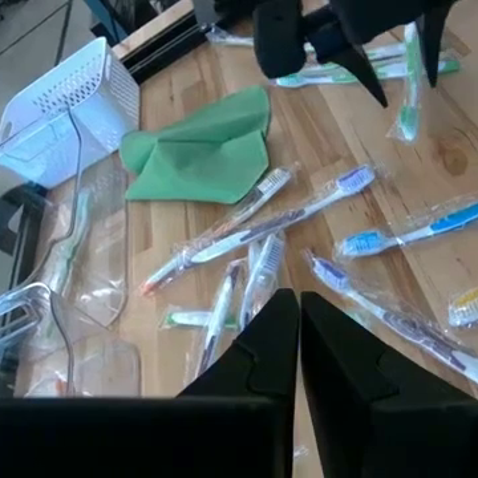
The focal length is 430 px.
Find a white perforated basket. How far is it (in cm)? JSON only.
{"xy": [81, 81], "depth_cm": 62.6}
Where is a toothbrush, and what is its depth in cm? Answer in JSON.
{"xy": [418, 332], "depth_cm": 27.2}
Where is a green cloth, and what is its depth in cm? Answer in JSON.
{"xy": [197, 161], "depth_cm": 45.0}
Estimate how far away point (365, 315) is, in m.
0.296
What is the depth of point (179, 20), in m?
0.667
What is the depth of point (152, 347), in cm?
38.1
